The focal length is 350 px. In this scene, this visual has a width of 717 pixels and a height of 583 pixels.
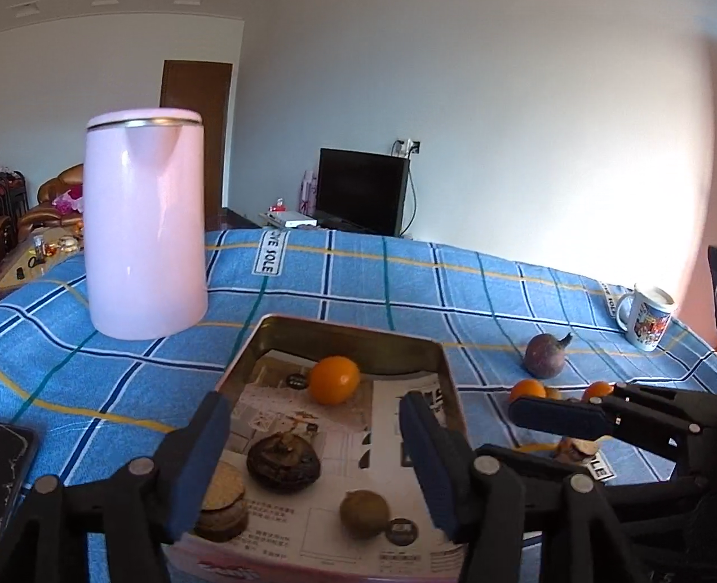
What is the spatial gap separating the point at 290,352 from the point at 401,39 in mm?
2104

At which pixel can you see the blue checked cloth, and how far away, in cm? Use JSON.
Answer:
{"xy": [41, 376], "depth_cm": 19.0}

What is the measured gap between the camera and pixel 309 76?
2.437 m

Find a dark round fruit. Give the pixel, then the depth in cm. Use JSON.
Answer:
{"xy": [284, 460], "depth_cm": 16.9}

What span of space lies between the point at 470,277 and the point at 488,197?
3.816 feet

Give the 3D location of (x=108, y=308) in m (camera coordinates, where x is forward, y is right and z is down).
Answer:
(0.266, -0.237, 0.013)

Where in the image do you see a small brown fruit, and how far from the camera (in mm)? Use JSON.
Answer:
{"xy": [364, 512], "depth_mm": 157}

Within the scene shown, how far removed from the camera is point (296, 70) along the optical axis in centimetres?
257.7

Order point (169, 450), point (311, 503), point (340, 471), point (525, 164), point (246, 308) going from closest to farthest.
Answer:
point (169, 450) → point (311, 503) → point (340, 471) → point (246, 308) → point (525, 164)

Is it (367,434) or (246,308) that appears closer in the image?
(367,434)

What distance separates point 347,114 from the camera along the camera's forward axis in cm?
215.7

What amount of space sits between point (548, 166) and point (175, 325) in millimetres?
1463

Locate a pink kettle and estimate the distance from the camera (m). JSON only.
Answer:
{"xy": [146, 229], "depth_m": 0.257}

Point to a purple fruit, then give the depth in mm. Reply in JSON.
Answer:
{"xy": [546, 356], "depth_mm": 316}

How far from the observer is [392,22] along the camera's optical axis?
166.4cm

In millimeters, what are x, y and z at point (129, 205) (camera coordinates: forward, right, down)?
(240, -192, -77)

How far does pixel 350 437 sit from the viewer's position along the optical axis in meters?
0.223

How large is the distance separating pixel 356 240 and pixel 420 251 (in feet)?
0.316

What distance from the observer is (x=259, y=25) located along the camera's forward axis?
9.944 ft

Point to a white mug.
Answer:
(647,317)

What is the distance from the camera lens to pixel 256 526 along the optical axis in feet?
0.474

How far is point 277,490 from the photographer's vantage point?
170 mm

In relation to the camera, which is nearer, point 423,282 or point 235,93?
point 423,282
